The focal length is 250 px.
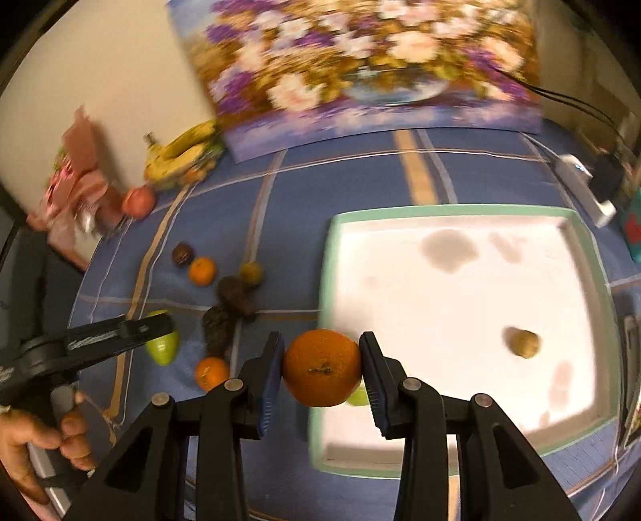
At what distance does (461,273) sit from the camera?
8.00 inches

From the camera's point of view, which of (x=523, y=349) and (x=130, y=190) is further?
(x=130, y=190)

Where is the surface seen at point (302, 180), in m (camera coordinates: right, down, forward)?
(-0.024, -0.133, 0.328)

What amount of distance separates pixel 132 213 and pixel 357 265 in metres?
0.523

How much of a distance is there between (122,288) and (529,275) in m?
0.610

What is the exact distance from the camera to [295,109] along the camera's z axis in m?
0.334

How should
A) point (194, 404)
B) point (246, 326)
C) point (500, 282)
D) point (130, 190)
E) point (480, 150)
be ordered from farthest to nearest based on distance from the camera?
point (130, 190) > point (480, 150) > point (246, 326) > point (500, 282) > point (194, 404)

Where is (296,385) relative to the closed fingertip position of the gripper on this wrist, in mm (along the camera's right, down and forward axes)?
(-11, 13, -28)

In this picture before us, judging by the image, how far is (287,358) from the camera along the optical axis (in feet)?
0.353

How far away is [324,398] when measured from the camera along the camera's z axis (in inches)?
3.86

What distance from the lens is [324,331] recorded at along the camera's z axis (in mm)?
114

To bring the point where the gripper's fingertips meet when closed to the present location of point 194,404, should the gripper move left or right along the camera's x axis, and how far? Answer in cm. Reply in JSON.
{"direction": "left", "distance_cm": 4.6}

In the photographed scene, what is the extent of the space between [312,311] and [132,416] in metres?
0.302

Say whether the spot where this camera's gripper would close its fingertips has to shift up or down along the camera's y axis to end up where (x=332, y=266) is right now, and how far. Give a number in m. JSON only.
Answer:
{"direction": "up", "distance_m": 0.044}

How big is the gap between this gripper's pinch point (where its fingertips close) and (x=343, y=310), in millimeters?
95

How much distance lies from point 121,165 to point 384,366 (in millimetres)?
813

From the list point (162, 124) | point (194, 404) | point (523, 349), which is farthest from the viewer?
point (162, 124)

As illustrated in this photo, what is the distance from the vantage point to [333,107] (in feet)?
1.064

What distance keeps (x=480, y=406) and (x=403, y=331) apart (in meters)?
0.136

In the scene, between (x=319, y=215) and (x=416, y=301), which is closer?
(x=416, y=301)

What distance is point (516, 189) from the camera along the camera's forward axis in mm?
222

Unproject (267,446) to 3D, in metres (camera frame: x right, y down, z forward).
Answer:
(-0.047, 0.155, 0.179)

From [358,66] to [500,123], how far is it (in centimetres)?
25.4

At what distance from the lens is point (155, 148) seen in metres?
0.417

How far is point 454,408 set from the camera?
0.227ft

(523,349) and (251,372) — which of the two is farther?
(523,349)

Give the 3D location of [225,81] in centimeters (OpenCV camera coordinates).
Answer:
(-15.6, -32.3, 29.4)
